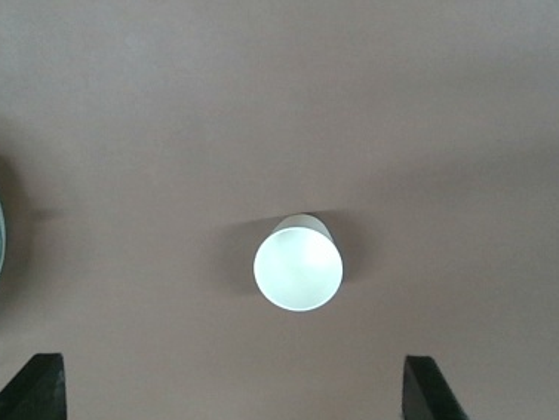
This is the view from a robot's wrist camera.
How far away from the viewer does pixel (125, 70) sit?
Close to 55.0 centimeters.
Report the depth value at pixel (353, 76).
It's roughly 54.4 centimeters from the lens.
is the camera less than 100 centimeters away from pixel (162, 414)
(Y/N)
Y
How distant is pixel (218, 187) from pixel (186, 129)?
approx 6.6 centimeters
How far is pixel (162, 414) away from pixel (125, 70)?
I get 37.4 centimeters.
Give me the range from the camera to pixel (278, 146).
Depth: 56.4 centimeters.
